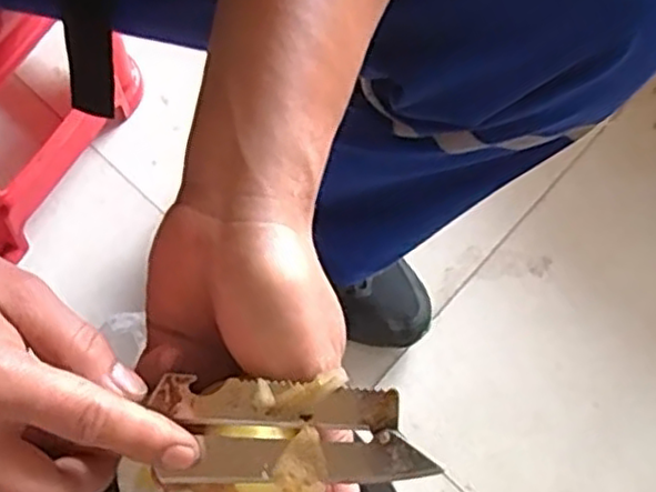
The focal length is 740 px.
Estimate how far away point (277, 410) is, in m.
0.27
